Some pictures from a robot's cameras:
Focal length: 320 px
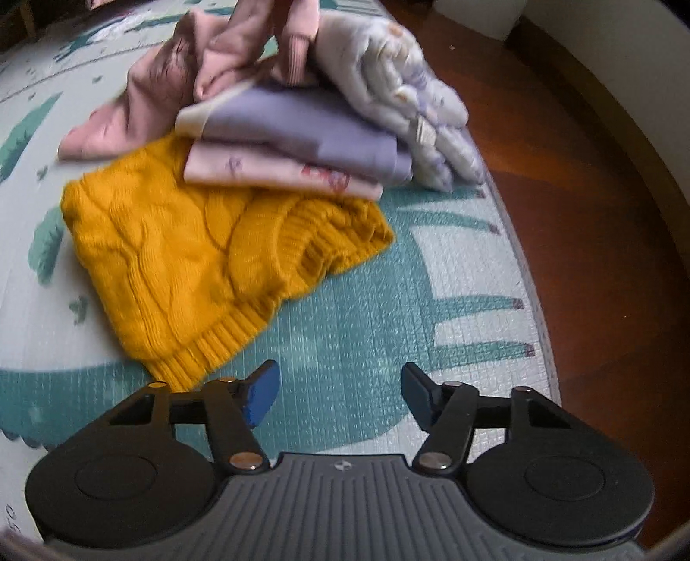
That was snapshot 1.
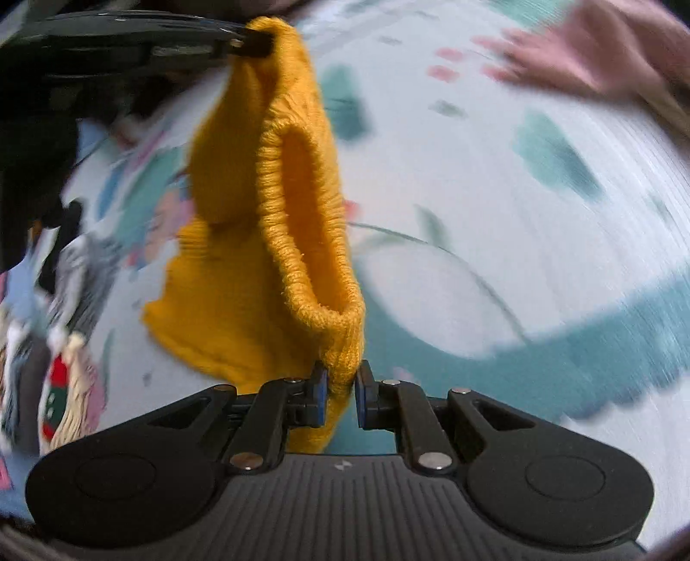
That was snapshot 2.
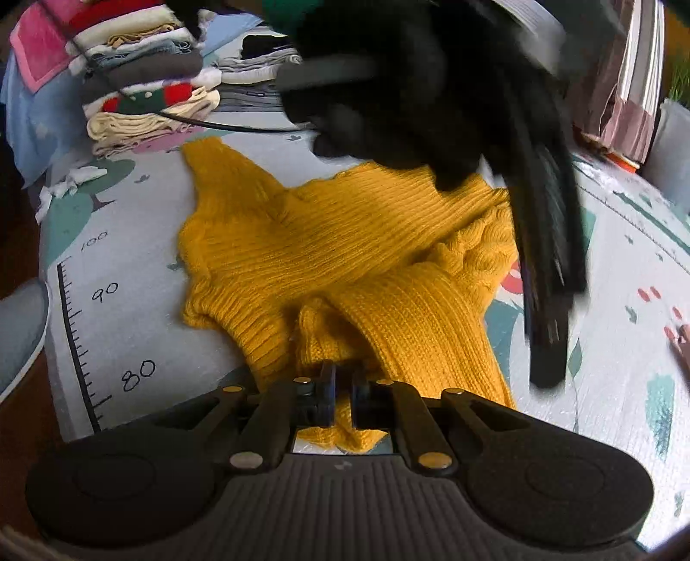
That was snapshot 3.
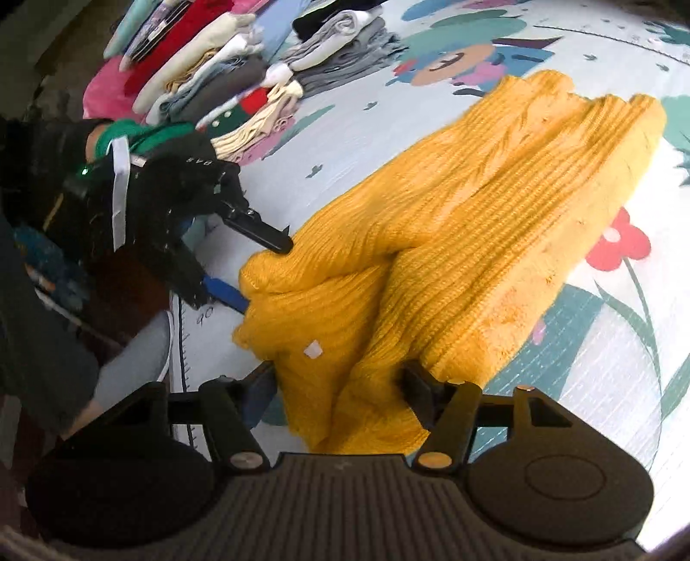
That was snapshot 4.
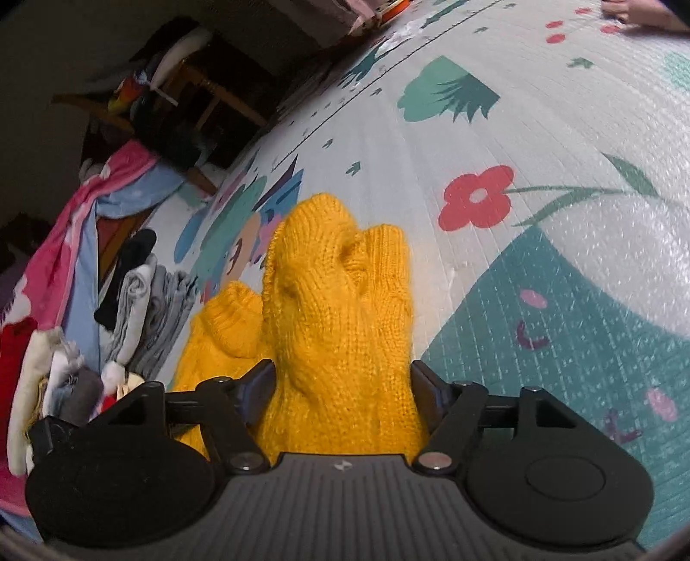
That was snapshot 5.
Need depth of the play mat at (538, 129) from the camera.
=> 0.167m
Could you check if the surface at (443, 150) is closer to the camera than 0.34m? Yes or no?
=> yes
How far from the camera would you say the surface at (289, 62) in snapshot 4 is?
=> 0.524m
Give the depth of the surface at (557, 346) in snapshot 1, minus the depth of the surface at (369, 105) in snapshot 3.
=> 0.112m
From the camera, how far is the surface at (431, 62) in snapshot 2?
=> 0.301m
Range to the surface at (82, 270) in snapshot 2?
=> 0.497m
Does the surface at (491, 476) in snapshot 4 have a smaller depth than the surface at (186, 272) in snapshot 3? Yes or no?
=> yes
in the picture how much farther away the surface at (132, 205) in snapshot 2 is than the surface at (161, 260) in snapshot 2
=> 0.212m
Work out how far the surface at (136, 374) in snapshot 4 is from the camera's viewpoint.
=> 0.333m
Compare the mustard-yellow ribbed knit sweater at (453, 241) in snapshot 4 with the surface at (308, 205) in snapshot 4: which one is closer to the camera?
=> the mustard-yellow ribbed knit sweater at (453, 241) in snapshot 4
